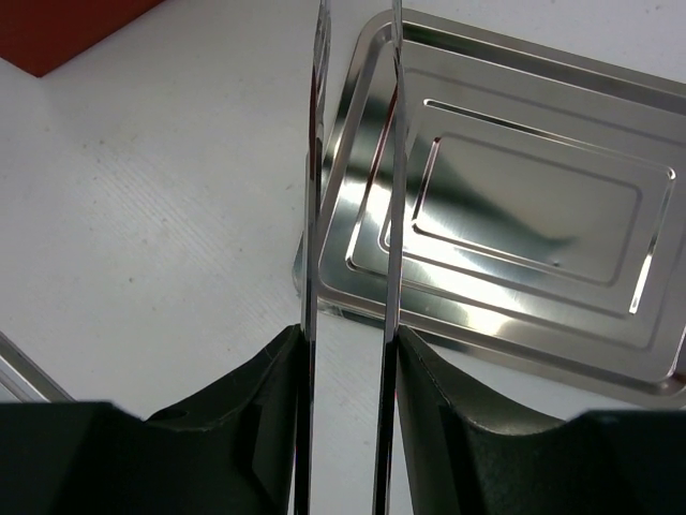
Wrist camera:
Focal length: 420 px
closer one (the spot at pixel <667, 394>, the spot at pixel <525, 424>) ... The spot at pixel <525, 424>.
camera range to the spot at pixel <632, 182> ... 0.344 m.
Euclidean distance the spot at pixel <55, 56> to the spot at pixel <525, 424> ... 0.442 m.
